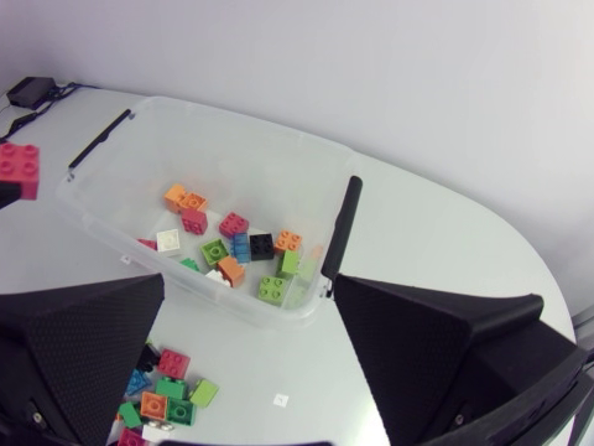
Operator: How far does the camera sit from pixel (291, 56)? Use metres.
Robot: ~0.440 metres
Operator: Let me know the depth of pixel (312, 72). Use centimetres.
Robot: ~45.5 centimetres
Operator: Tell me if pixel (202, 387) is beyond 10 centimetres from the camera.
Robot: yep
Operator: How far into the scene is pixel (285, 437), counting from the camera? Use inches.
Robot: ~10.6 inches
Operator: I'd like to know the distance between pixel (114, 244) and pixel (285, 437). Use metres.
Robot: ~0.292 metres
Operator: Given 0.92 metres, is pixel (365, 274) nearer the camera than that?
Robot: yep
